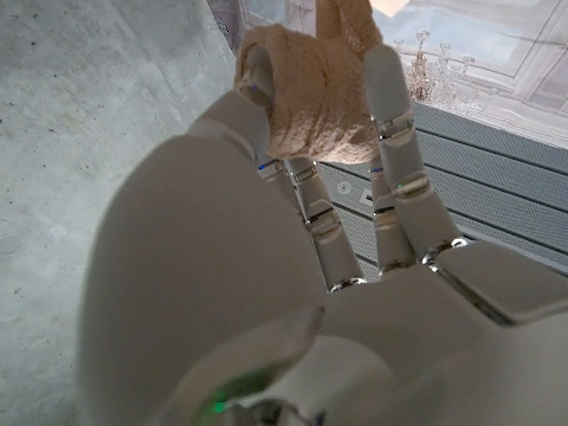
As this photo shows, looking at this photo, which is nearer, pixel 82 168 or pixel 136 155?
pixel 82 168

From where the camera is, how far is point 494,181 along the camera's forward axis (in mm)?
1207

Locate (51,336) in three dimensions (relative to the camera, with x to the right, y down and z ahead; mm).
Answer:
(-783, 390, 995)

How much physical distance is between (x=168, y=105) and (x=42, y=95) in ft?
1.228

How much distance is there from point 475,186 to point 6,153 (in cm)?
172.6

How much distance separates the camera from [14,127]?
742mm

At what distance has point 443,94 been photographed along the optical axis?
25.19 inches

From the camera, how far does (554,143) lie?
0.547m

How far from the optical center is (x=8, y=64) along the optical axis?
696mm

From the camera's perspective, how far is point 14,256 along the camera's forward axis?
2.725ft

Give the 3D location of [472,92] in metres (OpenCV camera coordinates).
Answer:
(0.451, -0.263, 0.583)

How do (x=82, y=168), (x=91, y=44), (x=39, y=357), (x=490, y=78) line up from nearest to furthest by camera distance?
(x=490, y=78)
(x=91, y=44)
(x=82, y=168)
(x=39, y=357)

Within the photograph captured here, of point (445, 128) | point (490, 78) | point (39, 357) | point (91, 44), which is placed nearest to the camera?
point (490, 78)

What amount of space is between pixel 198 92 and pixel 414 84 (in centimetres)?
87.2

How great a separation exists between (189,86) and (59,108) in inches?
17.61

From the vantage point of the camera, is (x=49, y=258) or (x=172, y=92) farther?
(x=172, y=92)

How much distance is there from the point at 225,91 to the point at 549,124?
120.2cm

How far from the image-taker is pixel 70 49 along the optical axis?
778 millimetres

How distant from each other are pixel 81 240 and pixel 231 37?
827 millimetres

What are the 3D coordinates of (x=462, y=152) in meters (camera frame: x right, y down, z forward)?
(0.950, -0.298, 1.300)

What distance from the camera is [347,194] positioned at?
141.9 cm

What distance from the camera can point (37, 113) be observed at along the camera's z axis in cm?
76.8

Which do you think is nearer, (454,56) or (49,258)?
(454,56)
